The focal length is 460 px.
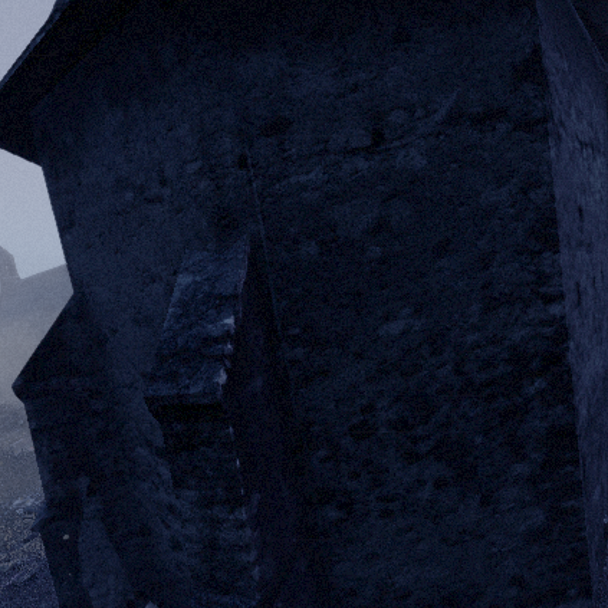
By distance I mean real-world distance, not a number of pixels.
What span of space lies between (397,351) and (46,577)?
7.57 metres

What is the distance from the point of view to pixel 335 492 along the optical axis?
447cm

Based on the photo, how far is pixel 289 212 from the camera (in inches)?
168

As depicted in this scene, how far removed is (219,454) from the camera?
337cm

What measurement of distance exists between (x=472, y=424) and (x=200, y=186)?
11.6 feet

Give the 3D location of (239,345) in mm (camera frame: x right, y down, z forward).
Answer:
(-541, 351, 3684)

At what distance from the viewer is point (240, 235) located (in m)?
4.18

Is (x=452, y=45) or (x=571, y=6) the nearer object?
(x=452, y=45)

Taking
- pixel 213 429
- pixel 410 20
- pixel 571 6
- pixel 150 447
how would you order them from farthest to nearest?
1. pixel 571 6
2. pixel 150 447
3. pixel 410 20
4. pixel 213 429

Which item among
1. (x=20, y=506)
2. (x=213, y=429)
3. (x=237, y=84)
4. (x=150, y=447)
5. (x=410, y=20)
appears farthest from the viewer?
(x=20, y=506)

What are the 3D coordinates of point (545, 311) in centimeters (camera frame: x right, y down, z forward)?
(238, 10, 488)

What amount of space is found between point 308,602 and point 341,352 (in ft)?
7.99

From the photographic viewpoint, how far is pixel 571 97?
6.05 metres

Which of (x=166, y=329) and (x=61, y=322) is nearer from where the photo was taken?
(x=166, y=329)

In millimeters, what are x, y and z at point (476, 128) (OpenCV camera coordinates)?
(1565, -1597, 4631)

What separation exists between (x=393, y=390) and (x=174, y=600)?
14.4 ft

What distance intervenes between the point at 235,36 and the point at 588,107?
5.60m

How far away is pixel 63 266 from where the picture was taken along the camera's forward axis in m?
40.7

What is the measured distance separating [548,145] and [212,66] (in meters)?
3.23

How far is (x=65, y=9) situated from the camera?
374 centimetres

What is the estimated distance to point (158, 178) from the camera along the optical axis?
4468 mm

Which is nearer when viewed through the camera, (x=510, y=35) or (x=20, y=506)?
(x=510, y=35)

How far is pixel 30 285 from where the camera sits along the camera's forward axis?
43.6 m
